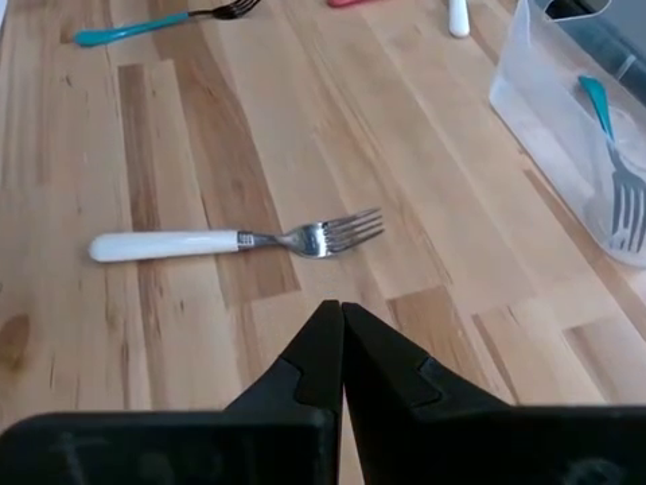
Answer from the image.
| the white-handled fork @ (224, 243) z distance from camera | 253 mm |
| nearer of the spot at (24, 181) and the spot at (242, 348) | the spot at (242, 348) |
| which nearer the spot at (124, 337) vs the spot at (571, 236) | the spot at (124, 337) |
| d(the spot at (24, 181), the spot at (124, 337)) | 135 mm |
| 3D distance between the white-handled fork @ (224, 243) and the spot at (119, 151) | 111 mm |
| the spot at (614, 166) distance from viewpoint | 267 mm |
